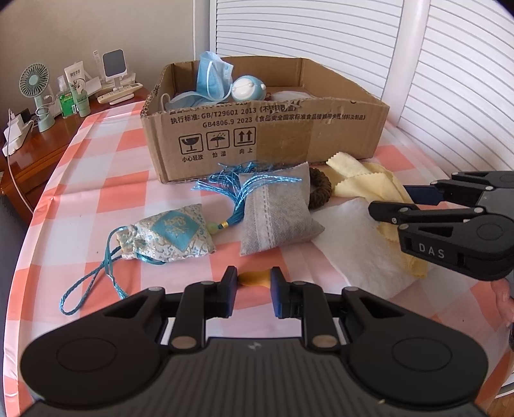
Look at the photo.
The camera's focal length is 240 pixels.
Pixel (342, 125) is 2 in above the table.
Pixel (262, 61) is 2 in above the table.
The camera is 6 in above the table.
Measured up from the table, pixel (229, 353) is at 4 in.
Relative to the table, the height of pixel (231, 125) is 2 in.
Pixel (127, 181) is 0 in above the table.
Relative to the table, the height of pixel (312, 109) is 3 in.
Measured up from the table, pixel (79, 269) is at 0 in.
